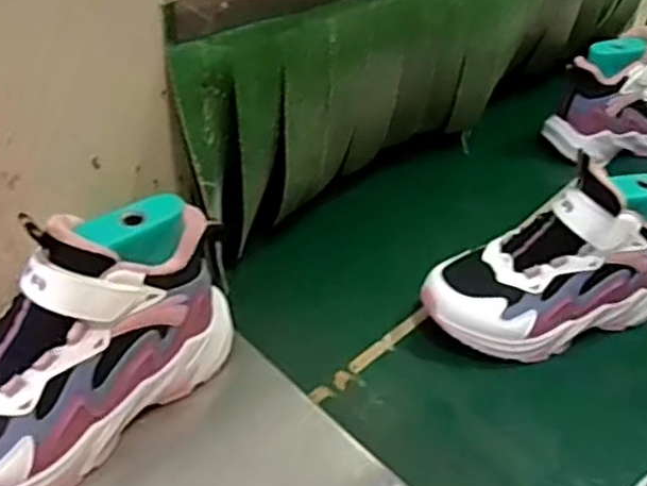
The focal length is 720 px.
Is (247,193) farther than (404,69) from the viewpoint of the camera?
No

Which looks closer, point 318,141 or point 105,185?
point 105,185

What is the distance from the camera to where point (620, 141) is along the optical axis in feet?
2.717

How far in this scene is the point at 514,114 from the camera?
0.868m

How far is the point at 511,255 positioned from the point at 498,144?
27.9 cm

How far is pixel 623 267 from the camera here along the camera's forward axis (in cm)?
58.8

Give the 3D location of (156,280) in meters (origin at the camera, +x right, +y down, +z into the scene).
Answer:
(-0.104, 0.022, 0.459)

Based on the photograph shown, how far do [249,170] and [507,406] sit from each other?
10.83 inches

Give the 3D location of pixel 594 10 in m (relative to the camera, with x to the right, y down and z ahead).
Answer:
(0.349, -0.299, 0.890)

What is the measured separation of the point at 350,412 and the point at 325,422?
0.042m

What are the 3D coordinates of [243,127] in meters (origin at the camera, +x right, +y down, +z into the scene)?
(-0.060, -0.089, 0.547)

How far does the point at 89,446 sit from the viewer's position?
0.461m

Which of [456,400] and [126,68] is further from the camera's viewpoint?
[456,400]

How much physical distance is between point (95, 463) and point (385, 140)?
0.408 m

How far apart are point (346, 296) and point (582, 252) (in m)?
0.208

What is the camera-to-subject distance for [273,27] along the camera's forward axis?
20.54 inches

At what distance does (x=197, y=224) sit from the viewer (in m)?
0.482

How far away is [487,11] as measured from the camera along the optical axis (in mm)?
710

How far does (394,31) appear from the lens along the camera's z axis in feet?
2.070

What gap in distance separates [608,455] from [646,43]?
484 mm

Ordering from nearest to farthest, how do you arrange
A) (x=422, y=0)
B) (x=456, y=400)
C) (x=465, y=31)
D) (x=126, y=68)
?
1. (x=126, y=68)
2. (x=456, y=400)
3. (x=422, y=0)
4. (x=465, y=31)

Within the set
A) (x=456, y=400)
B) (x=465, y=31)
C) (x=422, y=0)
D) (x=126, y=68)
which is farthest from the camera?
(x=465, y=31)

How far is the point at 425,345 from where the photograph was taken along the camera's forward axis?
0.608 m
